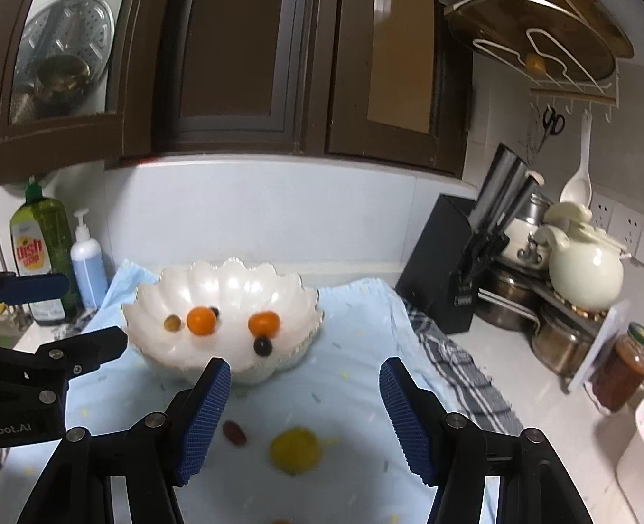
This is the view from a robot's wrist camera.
- Would you say the yellow fruit @ (294, 450) sits under 10 centimeters away from the camera?
- Nope
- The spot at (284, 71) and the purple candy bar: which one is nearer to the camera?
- Not in the image
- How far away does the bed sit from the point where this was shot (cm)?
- Not in frame
- Where in the image do you see a red fruit, and how far from the camera (in cm)?
- (234, 433), 25.3 centimeters
- At which pixel can you see the white scalloped bowl, and how far away, in cm?
- (229, 279), 49.8 centimeters
- Does the camera see the spot at (77, 422) at a greater distance than the spot at (153, 233)?
- Nope
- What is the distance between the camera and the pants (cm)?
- No pants in view
- i need the depth for the black knife block
Answer in cm.
- About 46.0 centimeters
- Distance of the spot at (490, 274) relative to the spot at (168, 206) (cm)?
- About 61.8 centimeters
